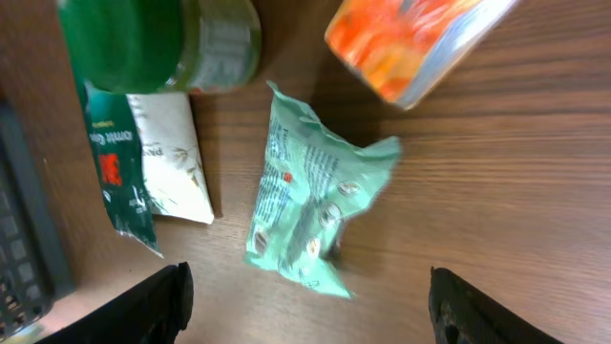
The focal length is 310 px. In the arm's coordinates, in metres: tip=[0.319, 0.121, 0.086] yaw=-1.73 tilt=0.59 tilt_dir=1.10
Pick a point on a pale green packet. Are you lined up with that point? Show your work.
Pale green packet: pixel (326, 177)
Where the gripper would land: (395, 198)
Gap right in the picture ~ -0.020 m
Gap up in the picture ~ 0.019 m
Picture right, in the arm's axes = (cos(yaw), sin(yaw)) = (cos(-1.73), sin(-1.73)) = (-0.159, -0.987)
Picture up, in the arm's axes = (-sin(yaw), cos(yaw)) = (0.987, -0.159)
Move = gap right * picture right + gap up * picture up = -0.020 * (-0.159, -0.987) + 0.019 * (0.987, -0.159) = (0.022, 0.017) m
Goal = tip + move = (0.319, 0.121) + (0.022, 0.017) = (0.341, 0.138) m
Distance to move = sqrt(0.022**2 + 0.017**2) = 0.028 m
Lined up (within 0.02 m)? 0.028 >= 0.02, so no
